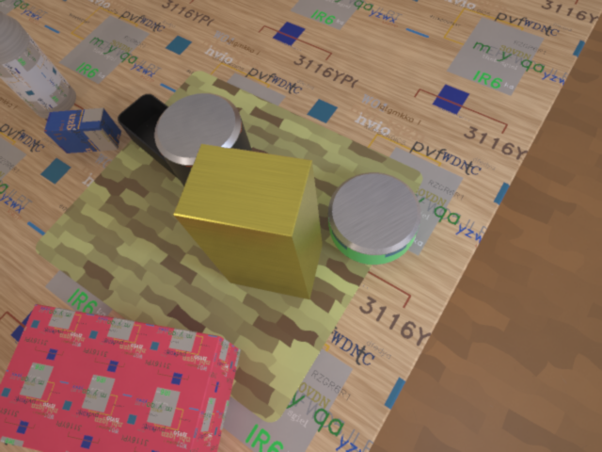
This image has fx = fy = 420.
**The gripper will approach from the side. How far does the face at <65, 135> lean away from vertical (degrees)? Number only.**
1

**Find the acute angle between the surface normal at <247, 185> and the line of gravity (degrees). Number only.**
0

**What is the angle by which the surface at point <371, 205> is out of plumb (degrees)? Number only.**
90

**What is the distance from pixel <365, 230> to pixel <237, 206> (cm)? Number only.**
15

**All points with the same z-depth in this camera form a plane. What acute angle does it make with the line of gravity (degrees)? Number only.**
65

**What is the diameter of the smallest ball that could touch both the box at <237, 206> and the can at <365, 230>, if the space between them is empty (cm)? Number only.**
1

